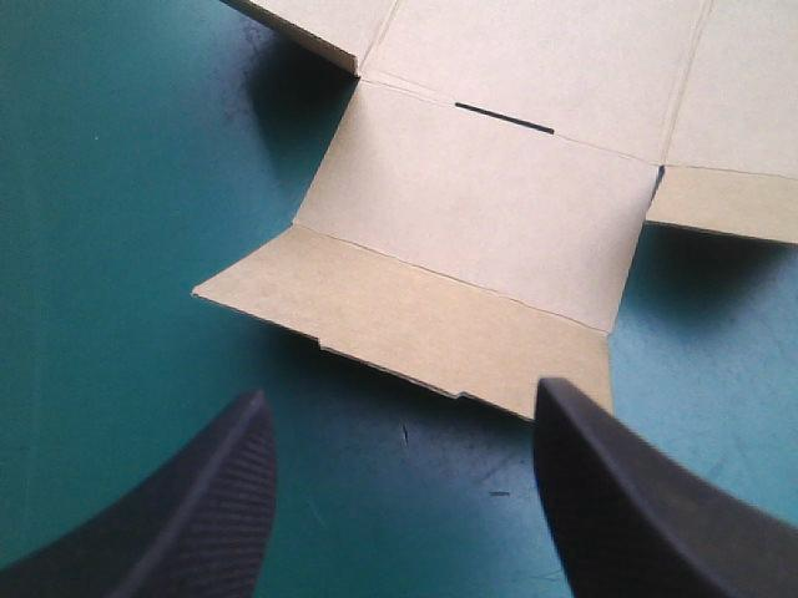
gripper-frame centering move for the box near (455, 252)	right by 3.3 centimeters, down by 3.7 centimeters
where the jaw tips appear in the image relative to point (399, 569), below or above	above
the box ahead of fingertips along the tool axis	21.1 centimeters
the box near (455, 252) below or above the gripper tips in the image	above
